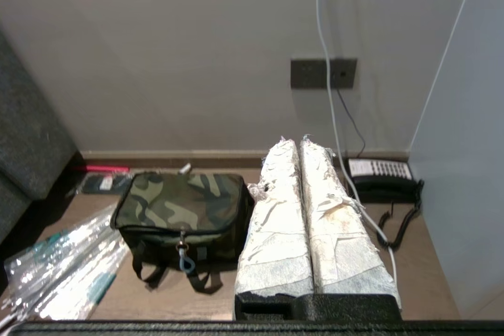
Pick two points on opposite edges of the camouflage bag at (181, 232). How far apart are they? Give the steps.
Physical size ≈ 25.3 cm
Edges: (181, 270), (183, 175)
Size in the image = sqrt((183 - 181)^2 + (270 - 175)^2) = 95 px
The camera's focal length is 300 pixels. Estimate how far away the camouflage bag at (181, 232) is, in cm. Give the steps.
Distance from the camera = focal length * physical size / size in the image = 300 * 25.3 / 95 = 79.9 cm
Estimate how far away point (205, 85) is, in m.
0.867
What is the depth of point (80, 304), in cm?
76.7
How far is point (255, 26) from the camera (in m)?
0.739
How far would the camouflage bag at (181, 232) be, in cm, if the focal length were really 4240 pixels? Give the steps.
Distance from the camera = focal length * physical size / size in the image = 4240 * 25.3 / 95 = 1129.2 cm
